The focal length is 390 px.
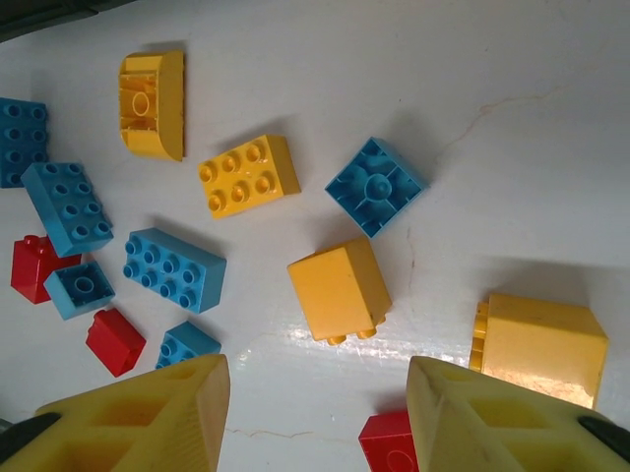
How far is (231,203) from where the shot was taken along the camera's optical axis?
0.205 meters

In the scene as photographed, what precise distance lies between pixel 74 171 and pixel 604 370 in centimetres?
33.3

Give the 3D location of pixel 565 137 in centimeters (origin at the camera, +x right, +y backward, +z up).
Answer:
(10.0, -15.2, 3.9)

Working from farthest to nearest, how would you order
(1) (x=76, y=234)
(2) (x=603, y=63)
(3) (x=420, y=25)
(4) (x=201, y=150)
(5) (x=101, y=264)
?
(5) (x=101, y=264)
(1) (x=76, y=234)
(4) (x=201, y=150)
(3) (x=420, y=25)
(2) (x=603, y=63)

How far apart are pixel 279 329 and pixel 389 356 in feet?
0.217

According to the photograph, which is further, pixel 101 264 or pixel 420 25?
pixel 101 264

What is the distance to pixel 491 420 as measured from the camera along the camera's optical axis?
0.073 metres

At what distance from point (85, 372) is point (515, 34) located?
37.7 cm

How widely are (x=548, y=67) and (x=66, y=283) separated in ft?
1.005

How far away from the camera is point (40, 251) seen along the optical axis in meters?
0.276

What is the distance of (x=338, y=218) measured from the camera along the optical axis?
20.1cm

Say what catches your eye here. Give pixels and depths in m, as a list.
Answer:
- yellow lego (340, 287): 0.171 m

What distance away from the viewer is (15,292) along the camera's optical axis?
1.152 feet

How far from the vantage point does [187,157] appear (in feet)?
0.779

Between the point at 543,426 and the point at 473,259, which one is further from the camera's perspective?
the point at 473,259

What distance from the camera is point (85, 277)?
28.1 centimetres

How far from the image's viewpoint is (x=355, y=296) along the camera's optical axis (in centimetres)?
16.9

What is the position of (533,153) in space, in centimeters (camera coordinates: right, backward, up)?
(9.1, -15.8, 3.4)
